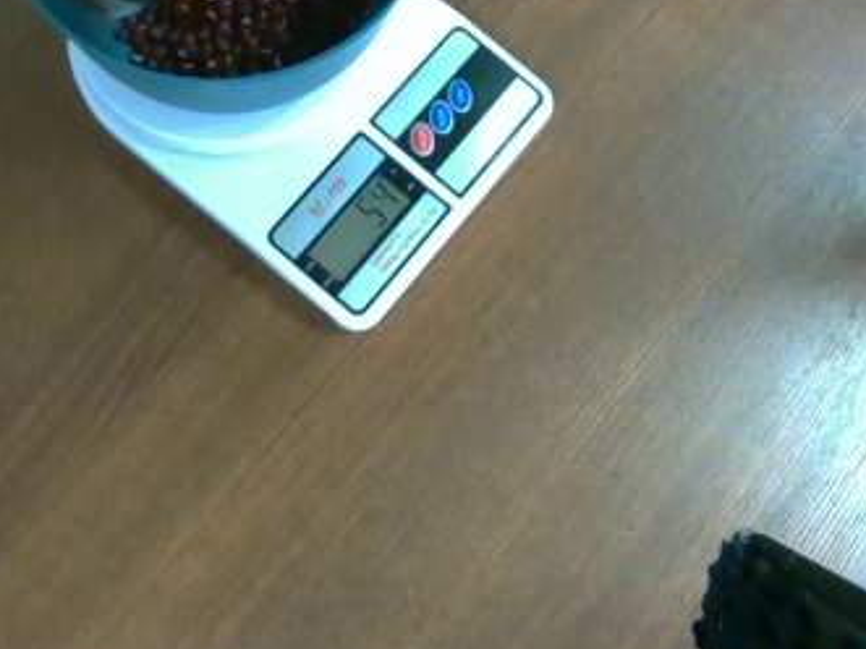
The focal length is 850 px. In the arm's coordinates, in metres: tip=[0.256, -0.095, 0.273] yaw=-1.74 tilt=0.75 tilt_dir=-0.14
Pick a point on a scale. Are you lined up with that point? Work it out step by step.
Scale: at (344, 176)
Where the gripper would land if it went straight down: (341, 538)
Offset right in the picture ≈ 0.001 m
Offset up in the picture ≈ 0.159 m
Picture right, in the arm's axes = (cos(yaw), sin(yaw)) = (cos(-1.74), sin(-1.74)) = (-0.168, -0.986)
Picture up, in the arm's axes = (-sin(yaw), cos(yaw)) = (0.986, -0.168)
Move = offset right * picture right + offset up * picture up = 0.001 * (-0.168, -0.986) + 0.159 * (0.986, -0.168) = (0.157, -0.028) m
New position = tip + move = (0.256, -0.095) + (0.157, -0.028) = (0.413, -0.123) m
Distance to move = sqrt(0.157^2 + (-0.028)^2) = 0.159 m
Lined up (within 0.02 m)? 0.159 >= 0.02, so no
